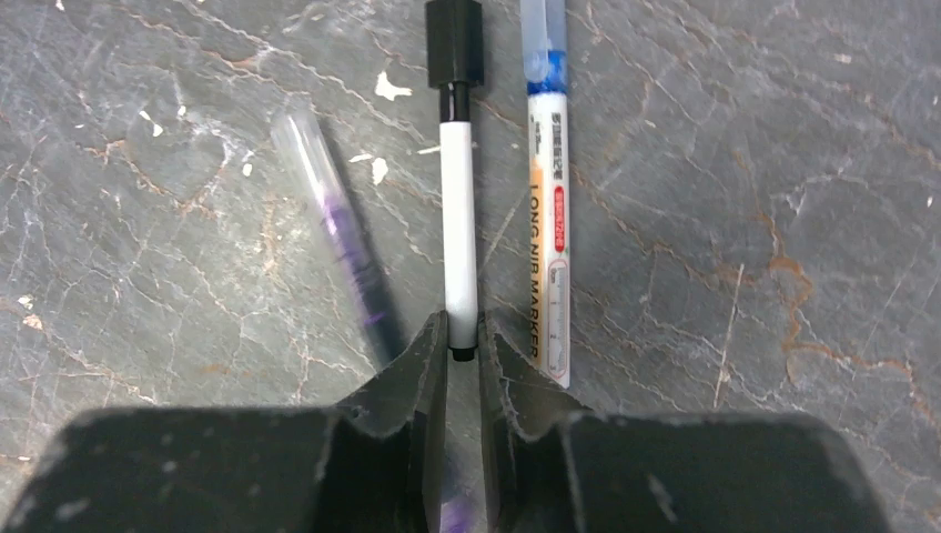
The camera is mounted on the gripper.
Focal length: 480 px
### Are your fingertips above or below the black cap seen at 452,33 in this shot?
below

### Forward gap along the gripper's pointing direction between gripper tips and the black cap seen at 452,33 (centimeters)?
5.3

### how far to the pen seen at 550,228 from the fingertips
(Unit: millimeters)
39

